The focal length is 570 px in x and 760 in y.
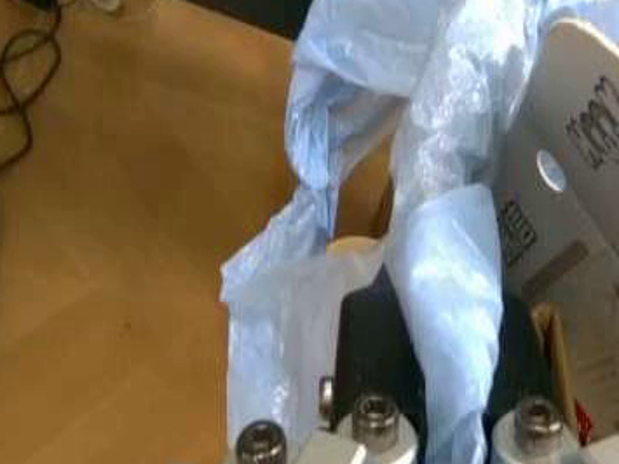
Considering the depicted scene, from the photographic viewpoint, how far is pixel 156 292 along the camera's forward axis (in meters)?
0.980

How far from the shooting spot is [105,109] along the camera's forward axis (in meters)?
1.145

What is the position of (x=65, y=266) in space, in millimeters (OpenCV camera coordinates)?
(-387, 43, 959)

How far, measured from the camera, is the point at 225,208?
111.1 centimetres

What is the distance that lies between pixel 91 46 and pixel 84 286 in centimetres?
44.4

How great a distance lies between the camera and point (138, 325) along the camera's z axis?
37.08 inches

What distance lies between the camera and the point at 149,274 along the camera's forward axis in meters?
0.992

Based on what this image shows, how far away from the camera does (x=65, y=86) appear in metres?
1.143

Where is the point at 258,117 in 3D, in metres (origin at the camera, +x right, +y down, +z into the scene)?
(-0.104, -0.184, 1.262)

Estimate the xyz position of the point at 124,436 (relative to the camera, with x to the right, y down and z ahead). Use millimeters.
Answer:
(-266, 225, 848)

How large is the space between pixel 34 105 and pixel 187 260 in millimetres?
359

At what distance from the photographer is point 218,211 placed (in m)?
1.102

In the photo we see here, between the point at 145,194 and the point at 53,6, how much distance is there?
40.4cm

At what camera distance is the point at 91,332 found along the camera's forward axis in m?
0.914

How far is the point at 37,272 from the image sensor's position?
3.079 ft

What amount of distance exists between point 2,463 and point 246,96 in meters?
0.721
